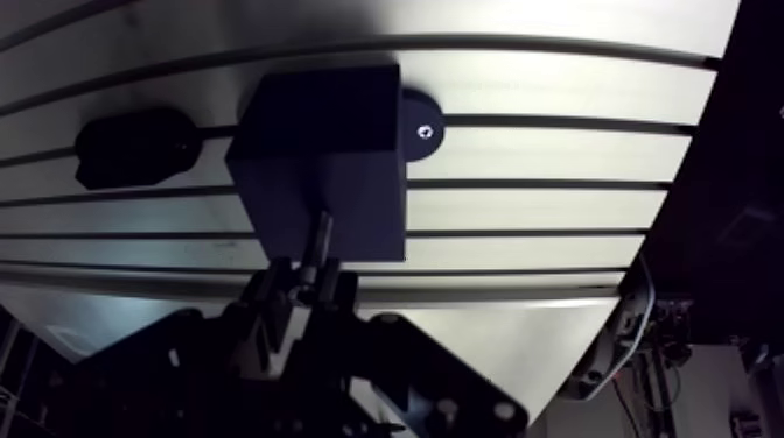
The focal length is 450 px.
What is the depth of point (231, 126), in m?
0.264
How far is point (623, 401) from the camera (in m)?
2.034
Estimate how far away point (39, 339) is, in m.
3.212
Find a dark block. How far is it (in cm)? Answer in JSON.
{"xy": [314, 157], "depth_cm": 18.0}
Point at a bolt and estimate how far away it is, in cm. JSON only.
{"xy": [426, 131], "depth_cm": 23.8}
